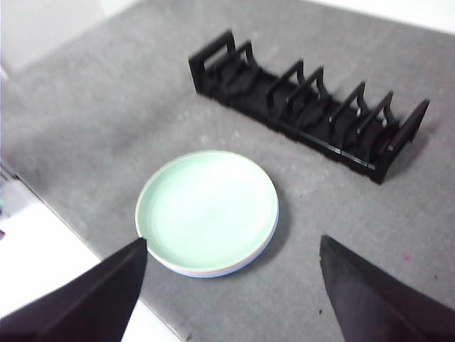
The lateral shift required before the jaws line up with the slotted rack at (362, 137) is 18.9 centimetres right.
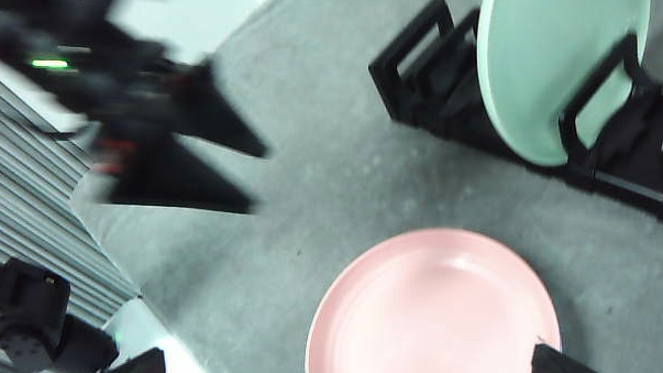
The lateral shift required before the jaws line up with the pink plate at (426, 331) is 6.4 centimetres right.
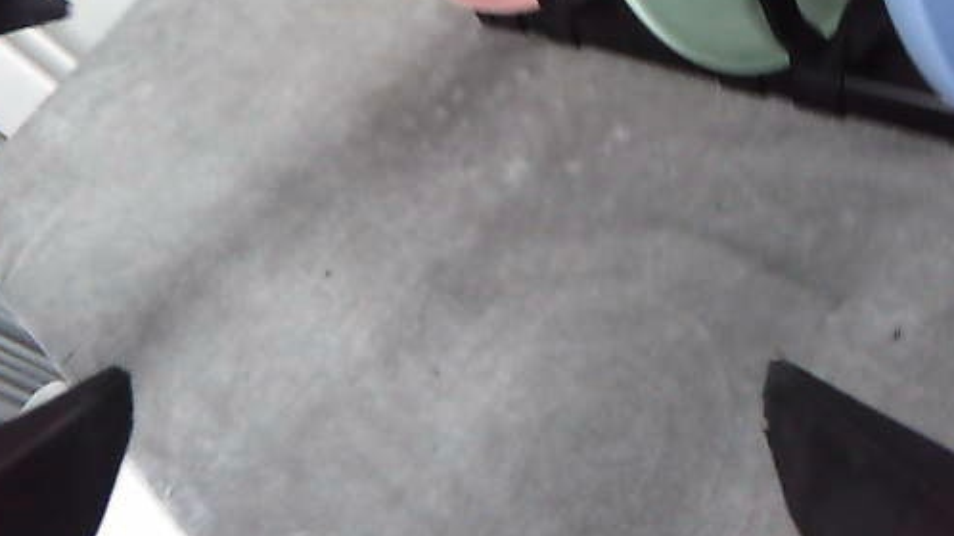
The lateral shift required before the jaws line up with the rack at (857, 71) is 18.0 centimetres right.
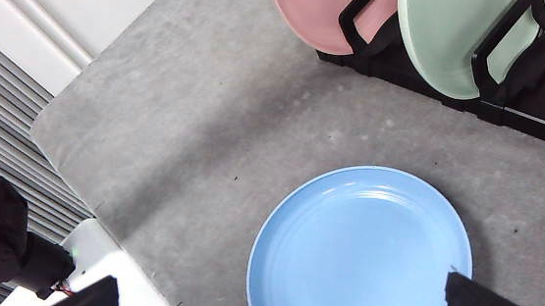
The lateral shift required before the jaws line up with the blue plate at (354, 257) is 6.6 centimetres right.
